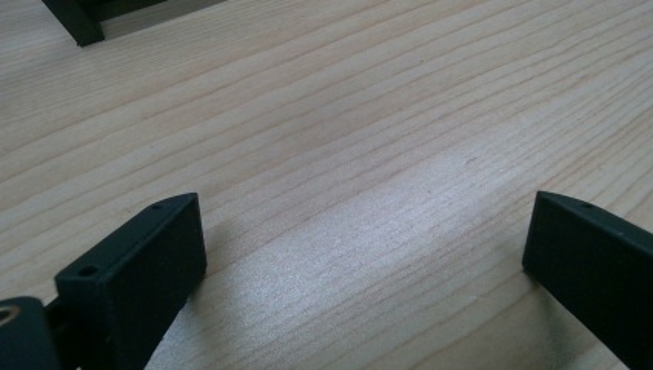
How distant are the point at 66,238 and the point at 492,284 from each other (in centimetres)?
11.6

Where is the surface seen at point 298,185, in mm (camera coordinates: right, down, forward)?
(-9, 0, 101)

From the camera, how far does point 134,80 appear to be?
12.2cm

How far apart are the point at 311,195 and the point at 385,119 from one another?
3.7cm

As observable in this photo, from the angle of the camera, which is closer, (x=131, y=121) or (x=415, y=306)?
(x=415, y=306)

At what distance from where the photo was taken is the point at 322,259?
90 mm

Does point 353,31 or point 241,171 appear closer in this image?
point 241,171

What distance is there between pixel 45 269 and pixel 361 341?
0.085m

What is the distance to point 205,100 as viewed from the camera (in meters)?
0.117

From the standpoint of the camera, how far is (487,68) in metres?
0.124

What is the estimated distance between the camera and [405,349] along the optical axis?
0.080 m

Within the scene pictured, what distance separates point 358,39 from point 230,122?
0.203ft

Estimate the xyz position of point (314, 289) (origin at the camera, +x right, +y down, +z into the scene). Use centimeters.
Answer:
(-0.3, 2.7, 8.6)

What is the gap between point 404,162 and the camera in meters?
0.104

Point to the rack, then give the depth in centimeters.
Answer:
(74, 19), 12.1 centimeters

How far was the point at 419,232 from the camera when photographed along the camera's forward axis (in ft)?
0.306

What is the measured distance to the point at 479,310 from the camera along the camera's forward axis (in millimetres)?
83

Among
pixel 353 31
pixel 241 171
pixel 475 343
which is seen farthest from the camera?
pixel 353 31
